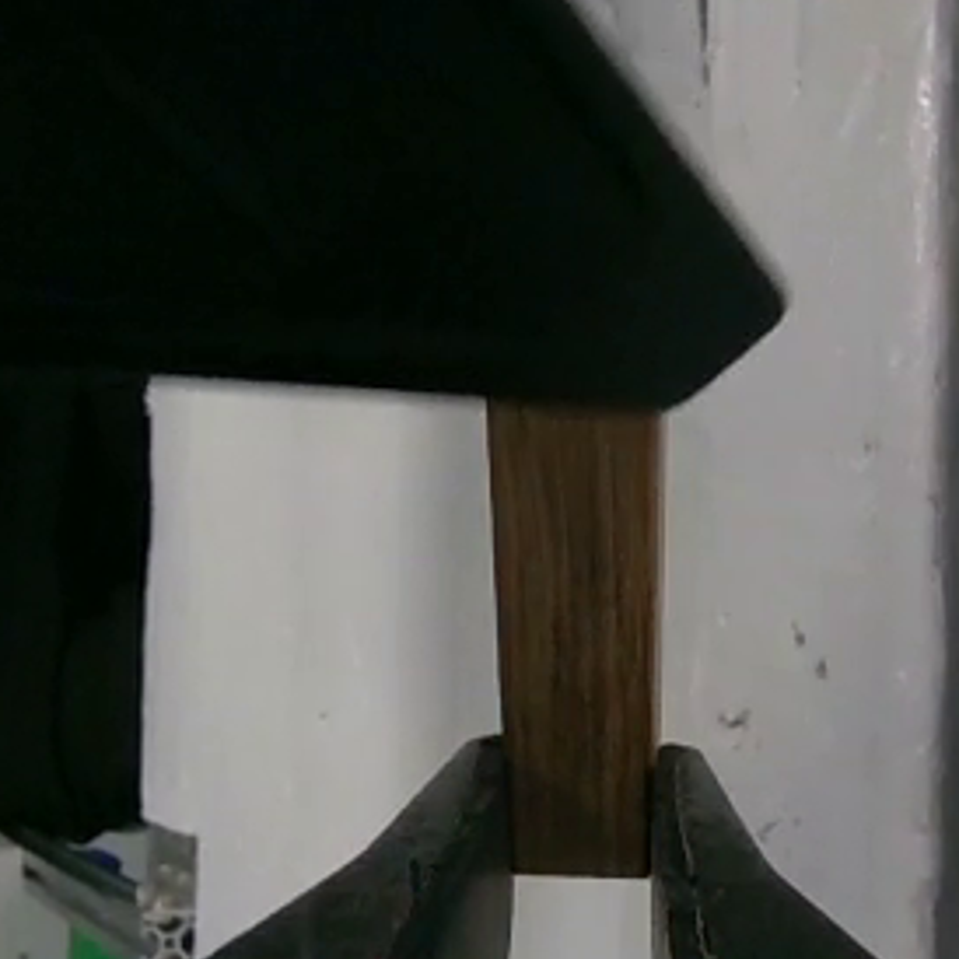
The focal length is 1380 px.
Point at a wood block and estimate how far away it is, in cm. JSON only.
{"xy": [572, 470], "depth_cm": 11.7}
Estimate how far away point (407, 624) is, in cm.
55.8
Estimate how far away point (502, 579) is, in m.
0.123
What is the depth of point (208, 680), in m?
0.735
